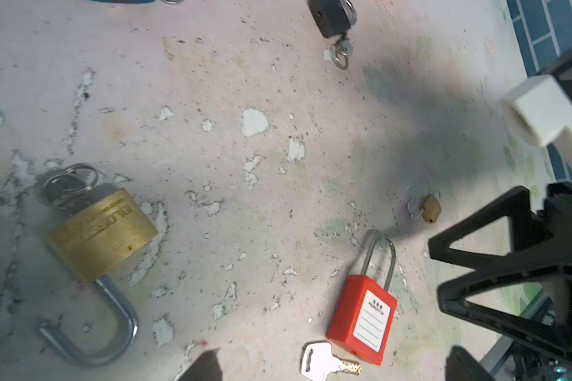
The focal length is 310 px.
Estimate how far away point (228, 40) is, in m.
0.21
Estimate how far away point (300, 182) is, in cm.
22.3
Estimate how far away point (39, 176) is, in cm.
13.8
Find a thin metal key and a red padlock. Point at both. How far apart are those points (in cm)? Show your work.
Thin metal key: at (319, 363), depth ≈ 20.5 cm
Red padlock: at (359, 327), depth ≈ 20.5 cm
Difference across the image ≈ 3.4 cm
Depth difference = 20.5 - 20.5 = 0.0 cm
Distance = sqrt(difference across the image^2 + depth difference^2) = sqrt(3.4^2 + 0.0^2) = 3.4 cm
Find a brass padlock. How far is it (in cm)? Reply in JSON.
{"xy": [109, 229], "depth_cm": 14.3}
